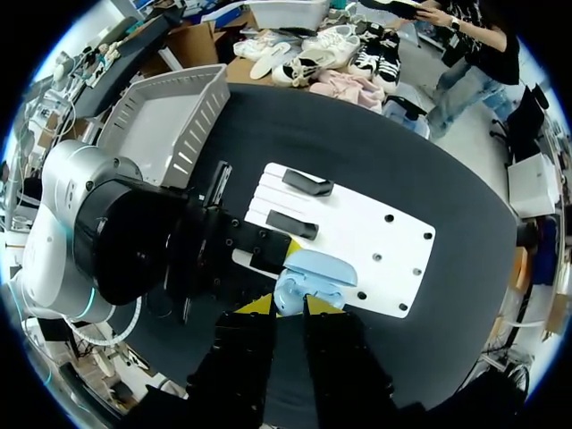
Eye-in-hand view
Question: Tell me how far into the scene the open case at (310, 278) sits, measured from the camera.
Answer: The estimated depth of the open case at (310, 278) from the camera is 0.104 meters.

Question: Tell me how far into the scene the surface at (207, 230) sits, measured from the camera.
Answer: The estimated depth of the surface at (207, 230) from the camera is 0.118 meters.

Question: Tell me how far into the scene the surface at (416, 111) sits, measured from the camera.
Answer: The estimated depth of the surface at (416, 111) from the camera is 0.808 meters.

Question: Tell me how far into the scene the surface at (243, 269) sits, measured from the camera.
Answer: The estimated depth of the surface at (243, 269) from the camera is 0.274 meters.

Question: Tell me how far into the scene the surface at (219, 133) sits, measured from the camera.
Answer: The estimated depth of the surface at (219, 133) from the camera is 0.300 meters.

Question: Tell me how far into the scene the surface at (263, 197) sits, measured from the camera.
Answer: The estimated depth of the surface at (263, 197) from the camera is 0.273 meters.

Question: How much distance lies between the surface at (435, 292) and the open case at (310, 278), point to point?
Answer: Going straight from the surface at (435, 292) to the open case at (310, 278) covers 0.300 meters.

